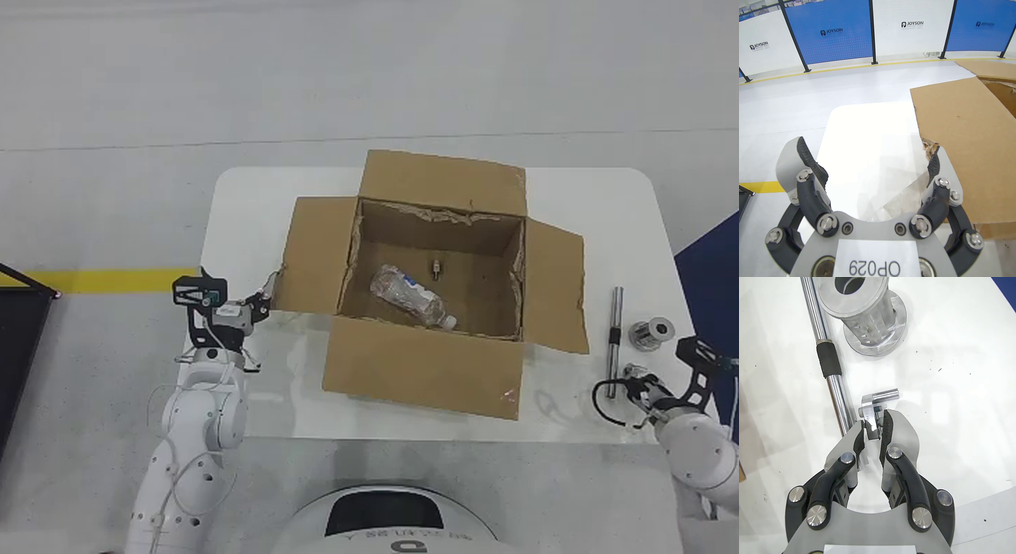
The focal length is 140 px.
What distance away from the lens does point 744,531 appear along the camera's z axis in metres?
0.241

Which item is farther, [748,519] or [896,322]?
[748,519]

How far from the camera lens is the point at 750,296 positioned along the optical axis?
6.94 inches

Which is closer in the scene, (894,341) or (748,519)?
(894,341)

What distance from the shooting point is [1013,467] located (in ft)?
0.387

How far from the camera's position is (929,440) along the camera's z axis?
0.136m

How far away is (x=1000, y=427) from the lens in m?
0.119

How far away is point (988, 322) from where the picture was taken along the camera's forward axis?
0.113 m

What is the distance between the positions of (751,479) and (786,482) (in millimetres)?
78

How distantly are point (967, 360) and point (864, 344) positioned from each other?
9.2 cm

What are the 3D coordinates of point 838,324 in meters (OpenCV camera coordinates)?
(-0.042, -0.095, 0.148)

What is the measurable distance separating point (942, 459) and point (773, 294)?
10.76 inches

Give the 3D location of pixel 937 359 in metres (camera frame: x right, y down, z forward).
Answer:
(0.053, -0.050, 0.127)

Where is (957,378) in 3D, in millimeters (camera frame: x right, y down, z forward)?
(70, -32, 124)

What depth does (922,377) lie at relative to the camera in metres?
0.132

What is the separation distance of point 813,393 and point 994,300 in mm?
198

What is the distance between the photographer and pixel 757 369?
0.186 metres

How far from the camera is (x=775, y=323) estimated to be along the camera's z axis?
17.0cm

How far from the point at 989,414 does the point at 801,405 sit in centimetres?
19.8

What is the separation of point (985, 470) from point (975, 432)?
0.119ft

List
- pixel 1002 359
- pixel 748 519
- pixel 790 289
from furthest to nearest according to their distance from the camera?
pixel 748 519, pixel 790 289, pixel 1002 359

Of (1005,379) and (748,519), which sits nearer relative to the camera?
(1005,379)

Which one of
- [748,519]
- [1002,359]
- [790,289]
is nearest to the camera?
[1002,359]
